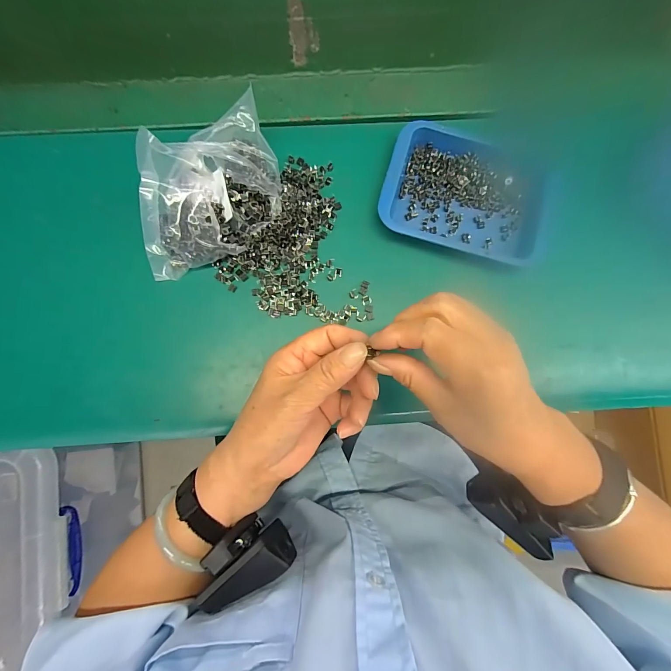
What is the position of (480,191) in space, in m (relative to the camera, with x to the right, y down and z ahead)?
(0.142, -0.142, 0.330)

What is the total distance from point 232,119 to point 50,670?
0.402 m

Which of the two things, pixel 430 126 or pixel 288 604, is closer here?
pixel 288 604

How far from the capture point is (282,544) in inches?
9.12

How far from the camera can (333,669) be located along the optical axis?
0.168 m

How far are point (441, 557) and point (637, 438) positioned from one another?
962 millimetres

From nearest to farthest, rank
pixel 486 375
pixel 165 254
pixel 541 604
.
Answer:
pixel 486 375, pixel 541 604, pixel 165 254

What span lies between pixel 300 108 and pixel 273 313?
0.707 feet

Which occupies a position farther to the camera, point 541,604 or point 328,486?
point 328,486

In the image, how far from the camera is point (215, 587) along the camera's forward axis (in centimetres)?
22.3

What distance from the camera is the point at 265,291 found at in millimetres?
313

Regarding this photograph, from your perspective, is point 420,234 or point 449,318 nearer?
point 449,318

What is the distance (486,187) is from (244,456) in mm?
326

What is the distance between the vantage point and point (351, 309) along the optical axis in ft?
1.028

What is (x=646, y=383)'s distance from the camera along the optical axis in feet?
1.021

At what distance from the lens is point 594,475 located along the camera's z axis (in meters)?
0.213

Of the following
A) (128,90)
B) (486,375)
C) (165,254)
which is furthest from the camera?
(128,90)

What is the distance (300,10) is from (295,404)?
1.400 ft

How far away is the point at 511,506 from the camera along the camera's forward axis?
236 mm

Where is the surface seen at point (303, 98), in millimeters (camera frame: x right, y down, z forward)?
(-33, -244, 346)

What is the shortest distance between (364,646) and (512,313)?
292 millimetres

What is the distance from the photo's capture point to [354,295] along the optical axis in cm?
31.7

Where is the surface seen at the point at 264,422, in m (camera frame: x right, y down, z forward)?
(-0.045, 0.056, 0.215)
